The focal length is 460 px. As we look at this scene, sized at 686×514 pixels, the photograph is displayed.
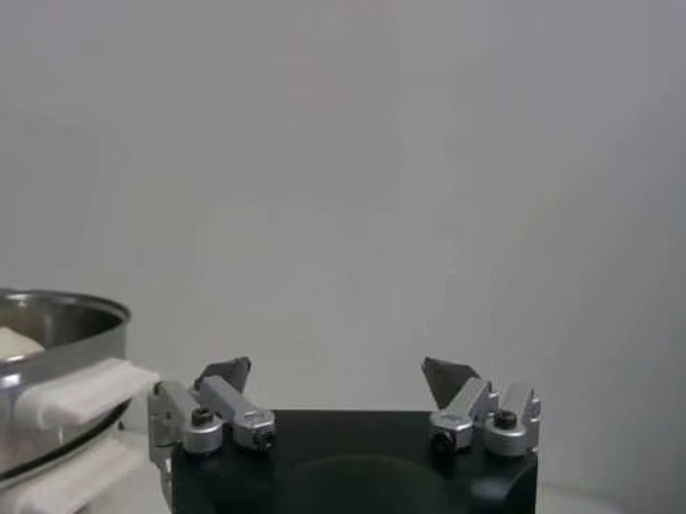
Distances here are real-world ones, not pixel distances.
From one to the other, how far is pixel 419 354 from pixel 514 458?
43.0 cm

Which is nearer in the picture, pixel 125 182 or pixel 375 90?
pixel 375 90

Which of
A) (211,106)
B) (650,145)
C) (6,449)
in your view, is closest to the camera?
(6,449)

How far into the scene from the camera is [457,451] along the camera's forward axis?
15.0 cm

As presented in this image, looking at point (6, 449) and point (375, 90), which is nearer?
point (6, 449)

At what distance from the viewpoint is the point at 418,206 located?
562 mm

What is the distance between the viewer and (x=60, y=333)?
0.452 metres

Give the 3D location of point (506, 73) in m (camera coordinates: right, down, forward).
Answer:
(0.188, -0.212, 0.539)

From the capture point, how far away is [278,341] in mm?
598

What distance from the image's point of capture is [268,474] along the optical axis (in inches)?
5.18

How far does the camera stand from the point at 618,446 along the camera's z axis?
1.797 feet

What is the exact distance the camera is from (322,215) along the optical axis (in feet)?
1.906

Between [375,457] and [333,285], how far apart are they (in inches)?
17.36

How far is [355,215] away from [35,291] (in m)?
0.368

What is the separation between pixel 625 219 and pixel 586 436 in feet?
0.840

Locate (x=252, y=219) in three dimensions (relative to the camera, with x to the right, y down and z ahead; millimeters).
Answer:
(-120, -49, 596)

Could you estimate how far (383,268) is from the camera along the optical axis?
572mm

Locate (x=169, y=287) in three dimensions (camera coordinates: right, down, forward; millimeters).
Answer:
(-240, 41, 617)

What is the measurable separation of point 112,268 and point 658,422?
714 millimetres

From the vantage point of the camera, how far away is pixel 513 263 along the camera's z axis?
1.805ft

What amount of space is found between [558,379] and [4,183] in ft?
2.630

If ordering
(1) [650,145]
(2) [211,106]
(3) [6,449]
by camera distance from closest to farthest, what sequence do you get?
(3) [6,449] → (1) [650,145] → (2) [211,106]

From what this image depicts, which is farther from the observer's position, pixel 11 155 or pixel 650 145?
pixel 11 155
